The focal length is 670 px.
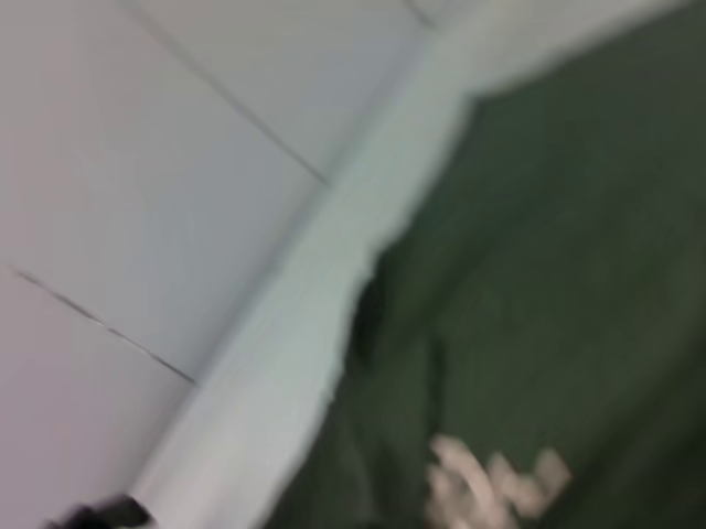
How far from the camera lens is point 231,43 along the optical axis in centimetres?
113.2

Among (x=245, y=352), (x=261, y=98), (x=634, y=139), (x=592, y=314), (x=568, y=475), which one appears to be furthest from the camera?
(x=261, y=98)

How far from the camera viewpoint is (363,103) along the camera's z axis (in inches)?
49.57

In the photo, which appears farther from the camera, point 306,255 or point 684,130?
point 306,255

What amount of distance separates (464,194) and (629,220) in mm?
249

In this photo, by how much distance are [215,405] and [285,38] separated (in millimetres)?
658

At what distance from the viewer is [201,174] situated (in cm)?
109.3

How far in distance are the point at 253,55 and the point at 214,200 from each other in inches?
10.37

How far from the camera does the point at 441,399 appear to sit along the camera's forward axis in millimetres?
473

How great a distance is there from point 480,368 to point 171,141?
770 mm

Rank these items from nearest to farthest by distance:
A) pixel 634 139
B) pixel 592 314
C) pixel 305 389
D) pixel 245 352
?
pixel 592 314, pixel 634 139, pixel 305 389, pixel 245 352

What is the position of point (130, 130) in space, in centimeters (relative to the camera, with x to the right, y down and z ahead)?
(-35.3, -21.2, 103.9)

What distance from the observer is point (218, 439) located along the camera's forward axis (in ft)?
2.63

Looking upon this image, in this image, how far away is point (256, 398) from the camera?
0.79 meters

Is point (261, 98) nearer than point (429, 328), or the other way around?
point (429, 328)

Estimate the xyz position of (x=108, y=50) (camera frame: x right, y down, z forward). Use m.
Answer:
(-0.382, -0.332, 1.029)

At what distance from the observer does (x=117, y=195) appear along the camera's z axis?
102.4 centimetres

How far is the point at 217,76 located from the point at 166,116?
0.382 ft

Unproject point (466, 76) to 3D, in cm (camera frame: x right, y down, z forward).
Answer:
(15.9, -28.6, 100.2)

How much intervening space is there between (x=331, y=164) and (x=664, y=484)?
983 millimetres

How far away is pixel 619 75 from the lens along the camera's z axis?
0.60 metres

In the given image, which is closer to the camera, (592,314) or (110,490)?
(592,314)

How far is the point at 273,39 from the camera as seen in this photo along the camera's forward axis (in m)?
1.17
